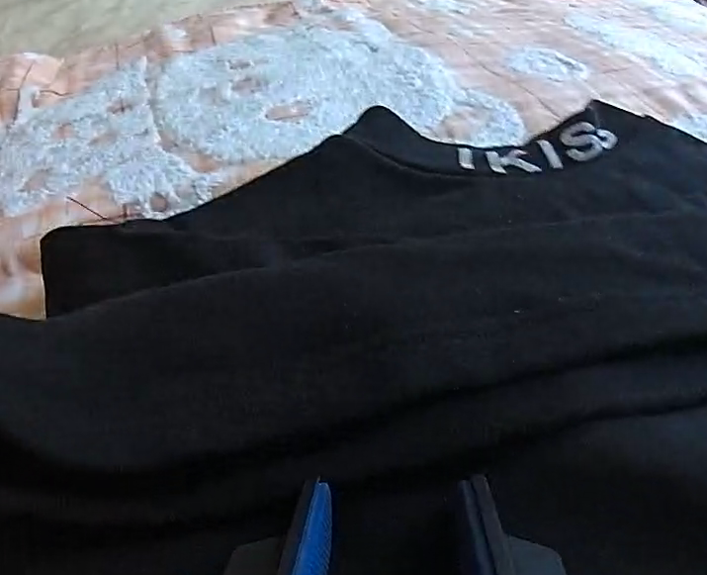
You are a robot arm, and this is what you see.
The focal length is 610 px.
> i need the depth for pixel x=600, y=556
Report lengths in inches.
4.7 in
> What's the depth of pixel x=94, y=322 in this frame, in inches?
5.5 in
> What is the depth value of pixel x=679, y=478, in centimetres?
12.6 cm
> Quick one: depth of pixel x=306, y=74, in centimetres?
37.9 cm
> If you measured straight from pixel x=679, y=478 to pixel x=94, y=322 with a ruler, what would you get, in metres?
0.147 m
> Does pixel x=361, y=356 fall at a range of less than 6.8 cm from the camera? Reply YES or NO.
NO
